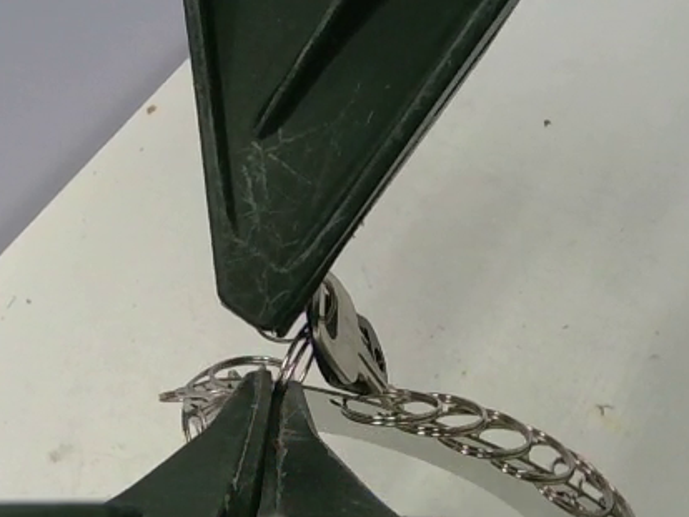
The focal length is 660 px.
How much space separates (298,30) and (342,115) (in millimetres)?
17

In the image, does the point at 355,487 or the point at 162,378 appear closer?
the point at 355,487

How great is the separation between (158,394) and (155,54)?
46.4 centimetres

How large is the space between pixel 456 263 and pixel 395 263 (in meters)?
0.047

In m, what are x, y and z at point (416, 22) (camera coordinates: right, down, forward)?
(0.012, -0.040, 0.117)

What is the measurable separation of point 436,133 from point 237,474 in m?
0.529

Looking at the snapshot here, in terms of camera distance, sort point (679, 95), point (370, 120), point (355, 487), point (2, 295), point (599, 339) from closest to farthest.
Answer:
point (355, 487) → point (370, 120) → point (599, 339) → point (679, 95) → point (2, 295)

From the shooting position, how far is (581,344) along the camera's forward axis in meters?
0.421

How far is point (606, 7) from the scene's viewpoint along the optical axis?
63.3 centimetres

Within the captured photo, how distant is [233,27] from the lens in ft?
0.401

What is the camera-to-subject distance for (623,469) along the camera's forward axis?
36.4 centimetres

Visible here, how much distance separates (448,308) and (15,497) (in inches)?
13.89

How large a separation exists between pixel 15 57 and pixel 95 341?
31.2cm

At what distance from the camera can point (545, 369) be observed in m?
0.416

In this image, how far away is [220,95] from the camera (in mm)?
123

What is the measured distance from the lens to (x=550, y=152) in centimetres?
53.6

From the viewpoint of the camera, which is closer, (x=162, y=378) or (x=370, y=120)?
(x=370, y=120)

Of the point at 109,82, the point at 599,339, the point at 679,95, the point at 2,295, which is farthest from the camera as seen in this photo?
the point at 109,82

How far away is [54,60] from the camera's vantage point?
0.680 metres

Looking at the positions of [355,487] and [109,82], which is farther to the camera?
[109,82]

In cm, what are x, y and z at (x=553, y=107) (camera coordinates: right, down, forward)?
(17.2, -12.4, 56.7)

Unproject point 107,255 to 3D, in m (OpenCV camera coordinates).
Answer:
(-0.227, -0.003, 0.613)

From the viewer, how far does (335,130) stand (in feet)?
0.396
